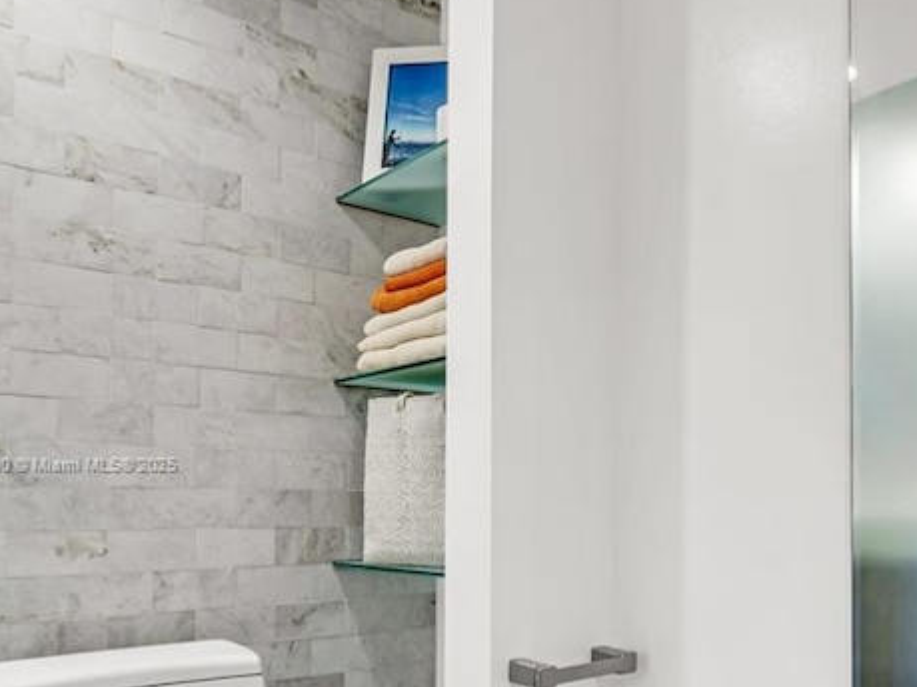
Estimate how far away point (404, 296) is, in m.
2.037
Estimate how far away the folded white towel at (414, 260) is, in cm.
201.0
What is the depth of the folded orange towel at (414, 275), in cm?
201.4
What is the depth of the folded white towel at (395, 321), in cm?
199.5
